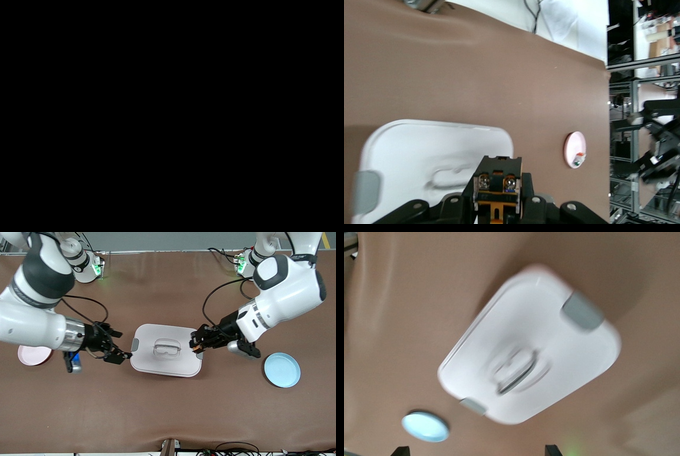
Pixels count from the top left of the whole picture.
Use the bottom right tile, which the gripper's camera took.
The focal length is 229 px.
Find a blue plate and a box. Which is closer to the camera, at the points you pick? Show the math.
Blue plate: pixel (425, 426), depth ≈ 89.1 cm
Box: pixel (529, 344), depth ≈ 39.2 cm
Compare the depths: 39.2 < 89.1
Closer to the camera: box
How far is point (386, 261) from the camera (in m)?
0.494
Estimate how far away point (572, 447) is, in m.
0.814
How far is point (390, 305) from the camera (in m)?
0.565
